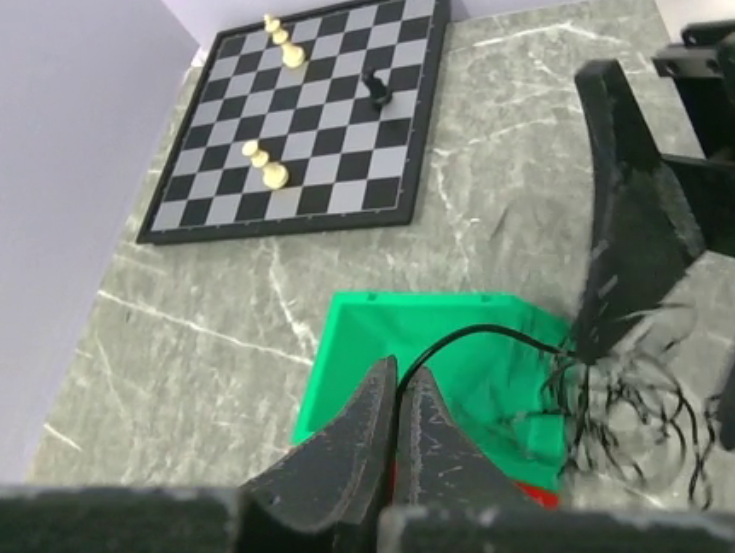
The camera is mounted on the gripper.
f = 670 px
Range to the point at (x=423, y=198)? 63.1 cm
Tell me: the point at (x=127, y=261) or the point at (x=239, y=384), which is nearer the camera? the point at (x=239, y=384)
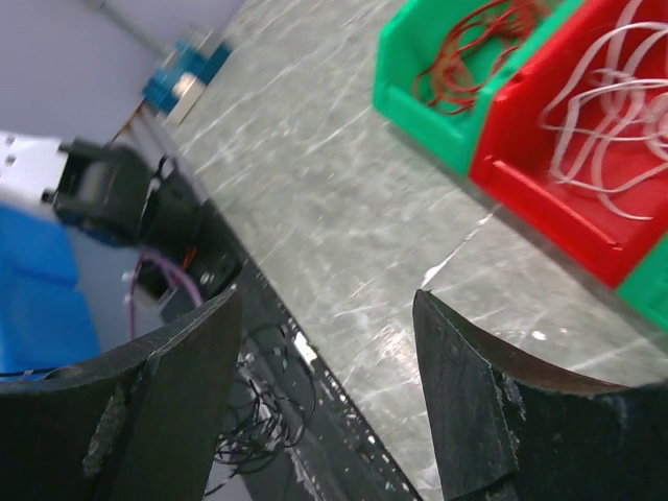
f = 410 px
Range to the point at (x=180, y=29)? 58.8 cm
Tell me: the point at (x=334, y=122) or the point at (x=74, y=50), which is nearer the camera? the point at (x=334, y=122)
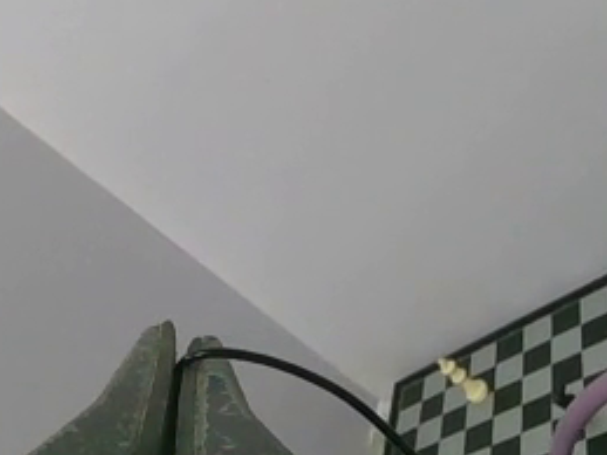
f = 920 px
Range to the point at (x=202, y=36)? 87.3 cm
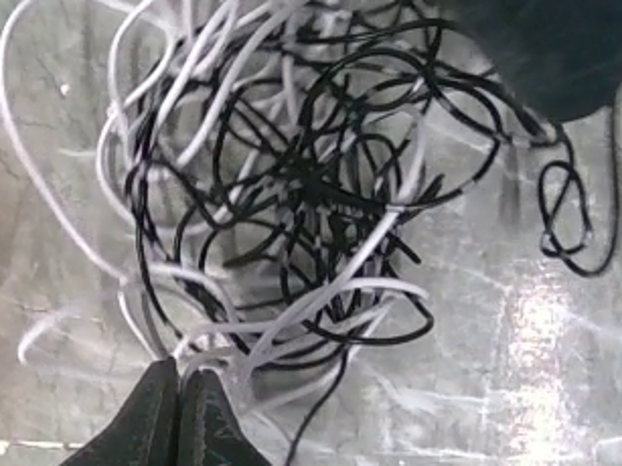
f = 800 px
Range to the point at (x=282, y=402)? 19.7 cm
